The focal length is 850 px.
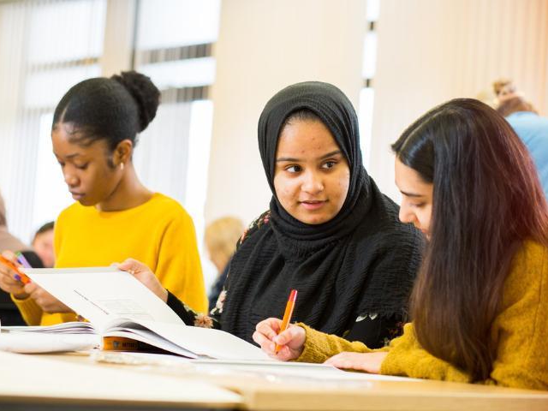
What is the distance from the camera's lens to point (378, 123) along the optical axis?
5301mm

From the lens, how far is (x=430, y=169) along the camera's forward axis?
1.39m

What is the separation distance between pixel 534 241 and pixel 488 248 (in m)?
0.08

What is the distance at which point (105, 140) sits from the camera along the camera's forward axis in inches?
92.0

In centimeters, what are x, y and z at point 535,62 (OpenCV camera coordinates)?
(147, -80, 478)

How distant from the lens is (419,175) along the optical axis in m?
1.41

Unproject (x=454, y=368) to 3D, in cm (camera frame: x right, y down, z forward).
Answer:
(28, 25, 130)

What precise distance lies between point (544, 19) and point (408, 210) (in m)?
3.72

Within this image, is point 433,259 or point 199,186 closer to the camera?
point 433,259

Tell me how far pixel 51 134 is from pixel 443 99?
3190 millimetres

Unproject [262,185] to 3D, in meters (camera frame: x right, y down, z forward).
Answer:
(-0.08, -0.14, 5.84)

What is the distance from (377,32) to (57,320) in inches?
139

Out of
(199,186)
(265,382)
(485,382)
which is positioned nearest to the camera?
(265,382)

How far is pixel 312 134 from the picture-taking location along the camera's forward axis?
1.86 metres

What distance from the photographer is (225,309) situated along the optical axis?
2051 millimetres

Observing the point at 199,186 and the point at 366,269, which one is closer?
the point at 366,269

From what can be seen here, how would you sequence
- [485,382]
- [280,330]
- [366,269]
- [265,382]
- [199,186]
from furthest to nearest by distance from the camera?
[199,186] → [366,269] → [280,330] → [485,382] → [265,382]

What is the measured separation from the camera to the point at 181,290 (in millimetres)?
2265

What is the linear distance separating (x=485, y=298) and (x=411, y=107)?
4043 mm

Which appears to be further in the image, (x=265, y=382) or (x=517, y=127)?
(x=517, y=127)

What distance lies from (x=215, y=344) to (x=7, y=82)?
6917mm

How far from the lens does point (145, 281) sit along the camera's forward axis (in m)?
1.93

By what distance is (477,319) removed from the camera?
127cm
